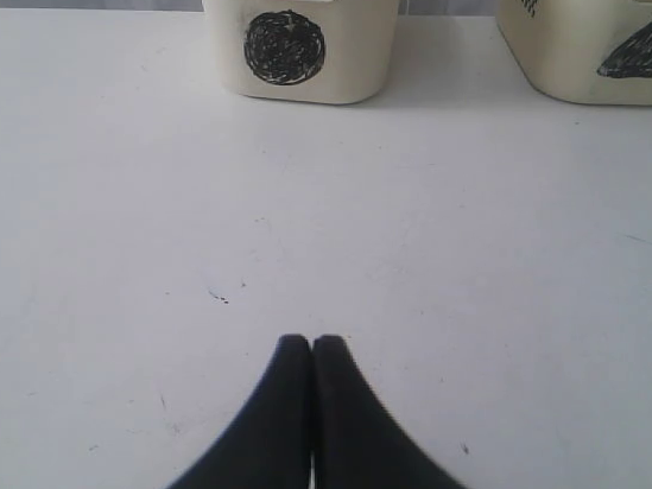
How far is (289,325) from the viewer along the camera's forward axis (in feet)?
1.030

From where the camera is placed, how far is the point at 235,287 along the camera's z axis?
1.094 ft

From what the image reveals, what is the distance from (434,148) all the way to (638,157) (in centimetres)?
15.5

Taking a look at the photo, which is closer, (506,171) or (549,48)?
(506,171)

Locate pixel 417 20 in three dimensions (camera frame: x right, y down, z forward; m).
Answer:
(0.104, -0.255, 0.664)

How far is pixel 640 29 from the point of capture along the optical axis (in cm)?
43.8

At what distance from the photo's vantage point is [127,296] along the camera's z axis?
12.78 inches

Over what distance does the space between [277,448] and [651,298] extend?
330mm

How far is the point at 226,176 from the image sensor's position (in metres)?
0.419

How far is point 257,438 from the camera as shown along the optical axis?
79 millimetres

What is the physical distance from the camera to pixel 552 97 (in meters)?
0.524

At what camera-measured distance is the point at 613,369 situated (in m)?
0.305

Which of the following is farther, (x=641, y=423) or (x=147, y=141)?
(x=147, y=141)

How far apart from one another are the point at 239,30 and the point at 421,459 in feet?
1.405

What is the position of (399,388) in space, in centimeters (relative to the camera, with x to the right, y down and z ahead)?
(3.5, 6.9, 28.8)

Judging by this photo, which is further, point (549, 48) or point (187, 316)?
point (549, 48)

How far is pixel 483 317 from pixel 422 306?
33 millimetres

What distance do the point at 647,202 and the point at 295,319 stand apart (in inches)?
10.60

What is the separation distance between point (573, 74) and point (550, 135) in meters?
0.056

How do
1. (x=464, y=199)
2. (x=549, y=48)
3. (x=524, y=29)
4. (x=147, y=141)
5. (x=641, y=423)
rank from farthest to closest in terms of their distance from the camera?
(x=524, y=29), (x=549, y=48), (x=147, y=141), (x=464, y=199), (x=641, y=423)

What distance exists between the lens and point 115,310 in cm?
31.6

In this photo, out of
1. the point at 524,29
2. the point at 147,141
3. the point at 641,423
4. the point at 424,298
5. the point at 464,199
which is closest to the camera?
the point at 641,423

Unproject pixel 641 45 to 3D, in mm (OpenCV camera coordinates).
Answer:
(237, -150, 449)
